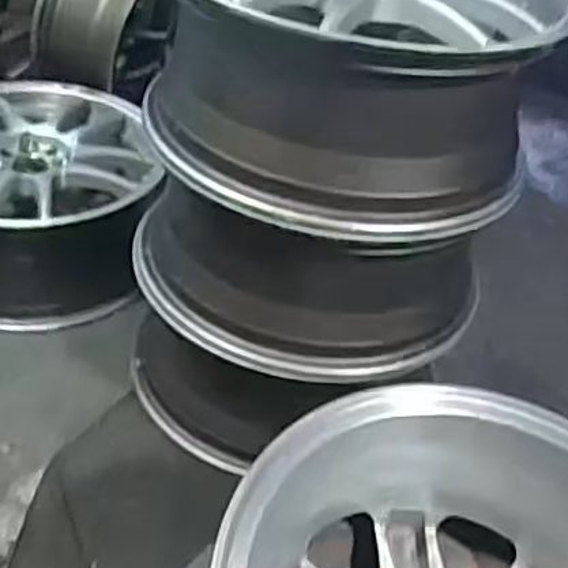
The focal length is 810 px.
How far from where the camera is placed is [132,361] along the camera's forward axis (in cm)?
119.8

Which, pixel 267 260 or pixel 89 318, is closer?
pixel 267 260

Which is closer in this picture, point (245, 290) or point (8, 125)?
point (245, 290)

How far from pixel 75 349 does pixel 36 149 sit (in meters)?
0.358

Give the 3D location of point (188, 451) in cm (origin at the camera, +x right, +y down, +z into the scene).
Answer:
(-12.7, 22.2, 108.3)

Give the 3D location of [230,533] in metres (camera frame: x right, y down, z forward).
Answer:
(-0.039, 0.184, 0.606)

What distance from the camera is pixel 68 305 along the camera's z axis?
52.30 inches

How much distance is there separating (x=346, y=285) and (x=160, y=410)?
0.336m

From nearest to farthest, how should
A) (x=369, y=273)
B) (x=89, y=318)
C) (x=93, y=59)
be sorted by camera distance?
(x=369, y=273) < (x=89, y=318) < (x=93, y=59)

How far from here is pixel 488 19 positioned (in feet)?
2.749

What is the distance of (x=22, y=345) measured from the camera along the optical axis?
121.1 cm

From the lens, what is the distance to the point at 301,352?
100.8cm

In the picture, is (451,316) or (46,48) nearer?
(451,316)

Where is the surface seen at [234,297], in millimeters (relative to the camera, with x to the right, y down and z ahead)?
(-62, 17, 1019)

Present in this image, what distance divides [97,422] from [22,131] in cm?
53.6

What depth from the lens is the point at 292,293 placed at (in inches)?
39.26

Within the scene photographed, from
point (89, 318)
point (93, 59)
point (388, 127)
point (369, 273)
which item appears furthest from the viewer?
point (93, 59)

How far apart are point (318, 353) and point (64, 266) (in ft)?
1.746

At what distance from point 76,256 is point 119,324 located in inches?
6.54

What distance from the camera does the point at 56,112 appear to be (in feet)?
4.525

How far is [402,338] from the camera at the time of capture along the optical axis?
3.305 ft

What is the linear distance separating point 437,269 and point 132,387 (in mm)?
469

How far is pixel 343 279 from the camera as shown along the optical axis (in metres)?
0.990
